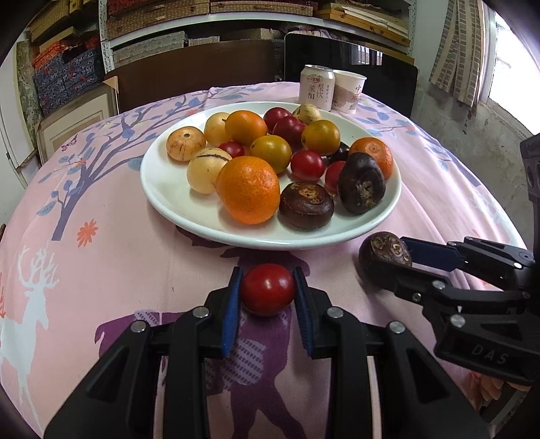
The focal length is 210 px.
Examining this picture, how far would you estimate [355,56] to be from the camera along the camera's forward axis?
1.782 metres

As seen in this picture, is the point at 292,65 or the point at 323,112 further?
the point at 292,65

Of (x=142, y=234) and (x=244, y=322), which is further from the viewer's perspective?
(x=142, y=234)

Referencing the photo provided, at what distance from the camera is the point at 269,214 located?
139mm

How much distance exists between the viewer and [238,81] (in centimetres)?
88.1

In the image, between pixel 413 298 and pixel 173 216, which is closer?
pixel 413 298

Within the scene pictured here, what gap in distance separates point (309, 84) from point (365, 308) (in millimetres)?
355

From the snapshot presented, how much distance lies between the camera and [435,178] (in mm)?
211

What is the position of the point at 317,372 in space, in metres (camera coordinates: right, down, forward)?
(0.030, 0.087, 0.095)

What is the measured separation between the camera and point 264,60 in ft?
2.723

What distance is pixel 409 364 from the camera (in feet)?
0.146

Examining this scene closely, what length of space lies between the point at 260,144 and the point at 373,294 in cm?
15.1

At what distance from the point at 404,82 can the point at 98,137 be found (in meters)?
1.588

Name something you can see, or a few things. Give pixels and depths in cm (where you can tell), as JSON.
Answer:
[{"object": "plate", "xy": [162, 188]}, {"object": "tomato", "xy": [267, 289], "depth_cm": 9.9}, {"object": "cloth", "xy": [101, 270], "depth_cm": 12.9}]

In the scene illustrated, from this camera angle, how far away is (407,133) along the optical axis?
0.292 metres

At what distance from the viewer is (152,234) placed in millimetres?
155

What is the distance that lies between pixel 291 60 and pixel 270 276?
3.542 feet

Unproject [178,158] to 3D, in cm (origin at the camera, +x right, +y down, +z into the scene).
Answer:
(-9.2, -6.7, 19.5)
